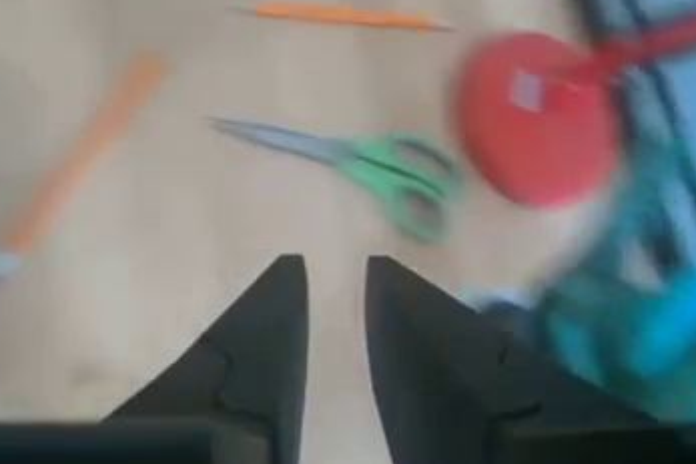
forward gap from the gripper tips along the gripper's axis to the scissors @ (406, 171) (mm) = 356
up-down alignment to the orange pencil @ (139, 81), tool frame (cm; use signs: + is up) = -3.6
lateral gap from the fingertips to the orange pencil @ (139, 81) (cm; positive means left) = 10.9
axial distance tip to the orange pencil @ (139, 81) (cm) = 33.1
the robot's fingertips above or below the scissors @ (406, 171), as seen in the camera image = below
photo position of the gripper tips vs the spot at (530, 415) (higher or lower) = higher
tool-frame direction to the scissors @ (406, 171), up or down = down
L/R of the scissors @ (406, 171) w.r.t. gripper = right
